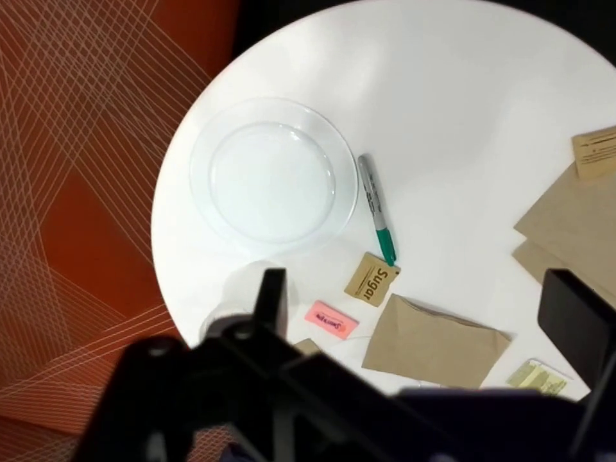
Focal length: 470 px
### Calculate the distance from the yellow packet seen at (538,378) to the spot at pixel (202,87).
Somewhere around 634 mm.

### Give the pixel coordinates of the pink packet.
(331,320)

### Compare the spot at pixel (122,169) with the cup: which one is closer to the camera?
That's the cup.

